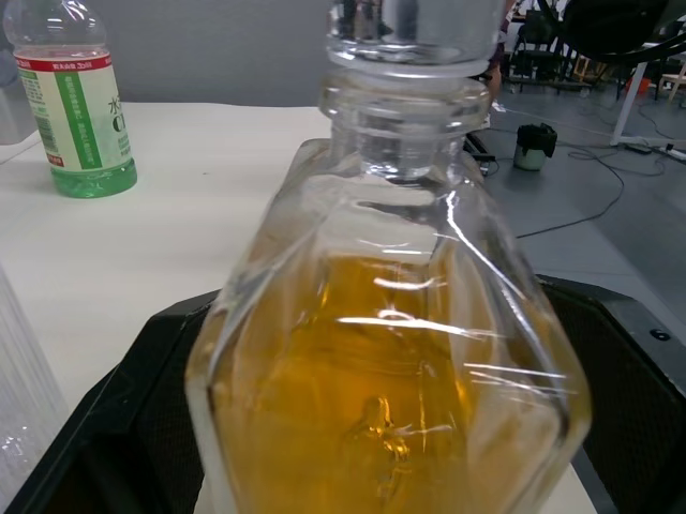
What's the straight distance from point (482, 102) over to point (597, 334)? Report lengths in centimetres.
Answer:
~4.6 centimetres
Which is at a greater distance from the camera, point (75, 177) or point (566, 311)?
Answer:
Point (75, 177) is further away.
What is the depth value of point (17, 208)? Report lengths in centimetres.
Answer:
It's 31.3 centimetres away.
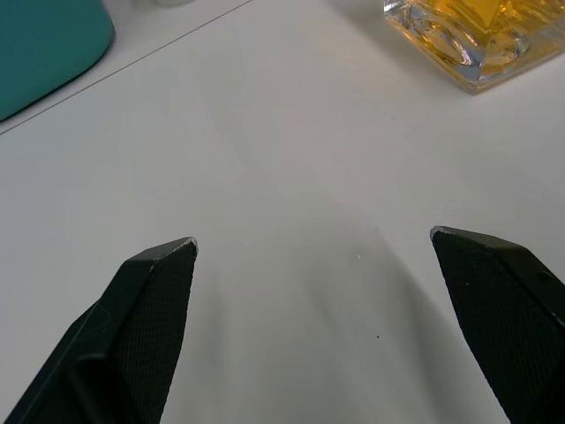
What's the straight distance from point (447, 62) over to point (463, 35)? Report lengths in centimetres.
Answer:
~1.7 centimetres
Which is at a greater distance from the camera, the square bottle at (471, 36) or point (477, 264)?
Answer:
The square bottle at (471, 36) is further away.
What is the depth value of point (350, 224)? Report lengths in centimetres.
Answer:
It's 14.6 centimetres away.
